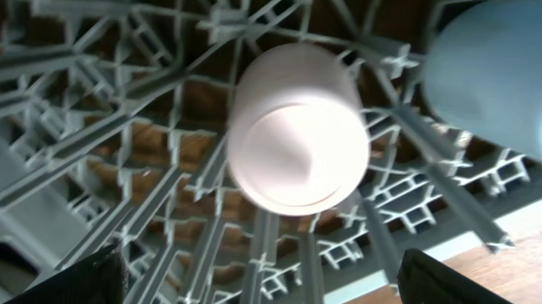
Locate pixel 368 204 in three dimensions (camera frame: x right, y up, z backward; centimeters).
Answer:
(7.1, -3.9, -23.4)

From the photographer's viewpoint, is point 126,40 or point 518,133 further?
point 126,40

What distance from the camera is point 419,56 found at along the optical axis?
7.64 inches

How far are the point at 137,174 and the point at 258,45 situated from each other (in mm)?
143

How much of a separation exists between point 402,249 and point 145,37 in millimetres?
242

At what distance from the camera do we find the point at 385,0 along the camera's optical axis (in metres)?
0.19

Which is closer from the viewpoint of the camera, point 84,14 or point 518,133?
point 518,133

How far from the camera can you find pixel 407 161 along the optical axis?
0.757 feet

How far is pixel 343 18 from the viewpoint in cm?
19.2

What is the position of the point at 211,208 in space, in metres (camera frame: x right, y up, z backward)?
(-0.049, -0.046, -0.259)

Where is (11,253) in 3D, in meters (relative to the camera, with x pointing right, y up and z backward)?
(-0.253, -0.099, -0.298)

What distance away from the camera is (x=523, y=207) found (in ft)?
0.73

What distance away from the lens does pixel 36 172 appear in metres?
0.19

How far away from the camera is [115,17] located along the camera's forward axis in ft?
0.65

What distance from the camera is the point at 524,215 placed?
8.91 inches

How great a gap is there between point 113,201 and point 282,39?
18.6 centimetres

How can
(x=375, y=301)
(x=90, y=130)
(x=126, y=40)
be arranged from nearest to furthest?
(x=90, y=130)
(x=126, y=40)
(x=375, y=301)

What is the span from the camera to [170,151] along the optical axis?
241 mm

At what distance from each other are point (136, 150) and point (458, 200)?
0.23m

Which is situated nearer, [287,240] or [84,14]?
[84,14]

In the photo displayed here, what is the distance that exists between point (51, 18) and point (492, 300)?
0.27 m

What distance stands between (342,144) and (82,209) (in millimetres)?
233

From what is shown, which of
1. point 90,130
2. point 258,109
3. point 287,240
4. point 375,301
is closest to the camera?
point 258,109
